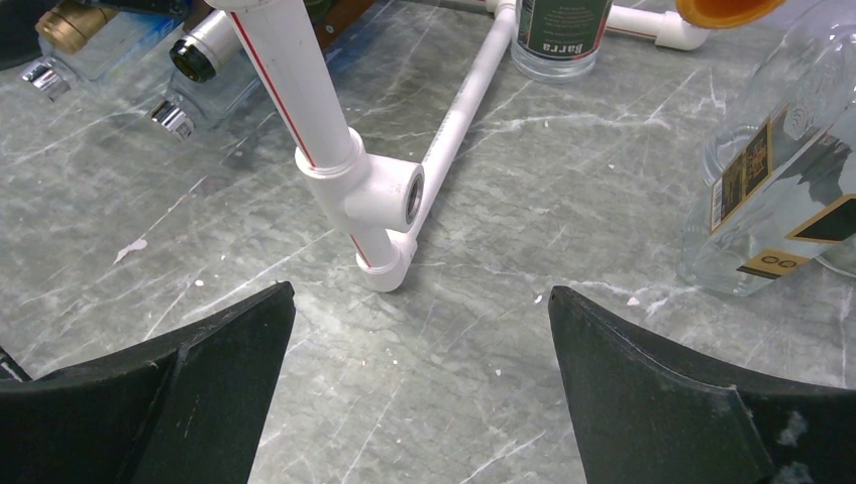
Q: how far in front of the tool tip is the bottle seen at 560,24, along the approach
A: 331mm.
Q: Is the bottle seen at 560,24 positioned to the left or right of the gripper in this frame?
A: Right.
